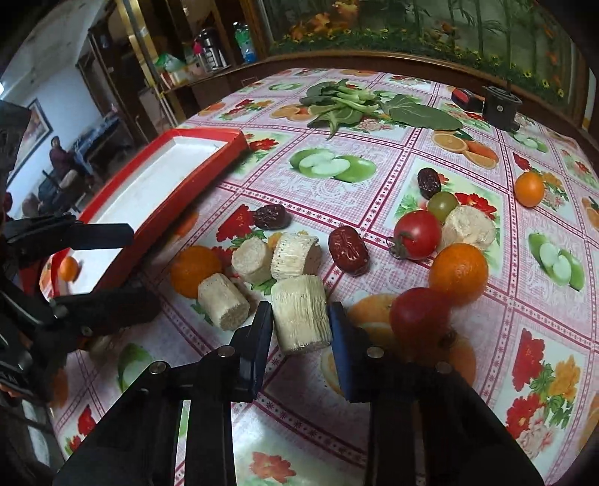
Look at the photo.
Looking at the date at pixel (348, 250), how wide is it (cm)? No need to be exact.
Answer: 2 centimeters
checking depth order, the pale cylindrical chunk at pixel (221, 299) or the orange at pixel (458, 272) nearer the camera?
Answer: the orange
Please tell me how long the date at pixel (348, 250) is. Answer in cm. No need to be exact.
Answer: 3 centimeters
What's the range from the camera to the date at pixel (348, 250) (cm)? No need to be exact.
Answer: 13 centimeters
I'd like to know the distance between the orange at pixel (458, 272) and the red tomato at pixel (416, 233). Answer in cm. No need to be exact.
Answer: 3 centimeters
Let me know the depth of the red tomato at pixel (416, 233). Answer in cm. No need to be exact.
Answer: 12 centimeters
